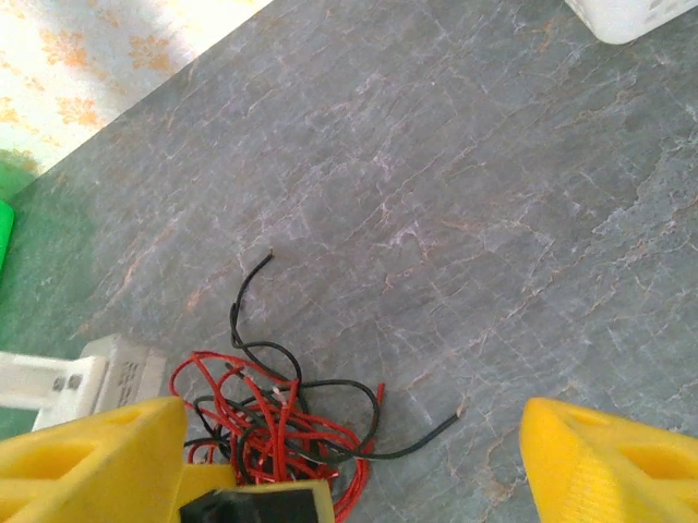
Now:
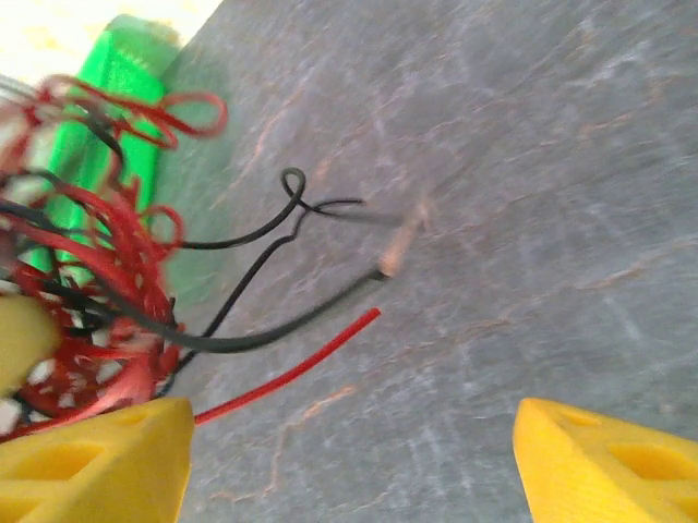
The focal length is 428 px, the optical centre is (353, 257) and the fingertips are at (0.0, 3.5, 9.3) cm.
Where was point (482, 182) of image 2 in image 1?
[326, 314]
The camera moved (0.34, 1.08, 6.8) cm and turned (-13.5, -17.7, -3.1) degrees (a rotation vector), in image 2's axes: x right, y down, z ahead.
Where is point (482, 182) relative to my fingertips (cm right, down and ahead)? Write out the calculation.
Same point in image 1: (326, 314)
Lens distortion: small
Corrected for the turn = (326, 314) rotated by (13.5, 17.7, 3.1) degrees = (461, 214)
Shift in y = 214 − 182 = 32 px
Pixels from centre = 214 − 257 = -43 px
Depth = (focal length × move down − pixels from centre × move ahead) / shift = (428 × 1.08 − (-43) × 6.8) / 32 = (462.24 − (-292.4)) / 32 = 754.64 / 32 = 23.6 cm
Right of the camera = (x − centre x) × depth / focal length = (482 − 353) × 23.6 / 428 = 7.1 cm
Down from the camera = (y − centre y) × depth / focal length = (182 − 257) × 23.6 / 428 = -4.1 cm
Offset = (right, down, depth) − fingertips = (7.1, -4.1, 23.6) − (0.0, 3.5, 9.3) = (7.1, -7.6, 14.3) cm
Is that point where the fingertips would close? no
